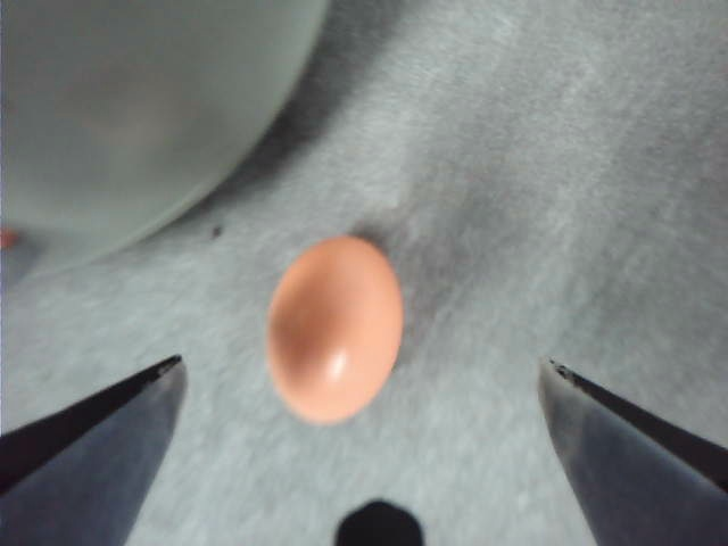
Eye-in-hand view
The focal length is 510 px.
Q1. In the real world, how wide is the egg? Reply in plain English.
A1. I'd say 1.7 inches.

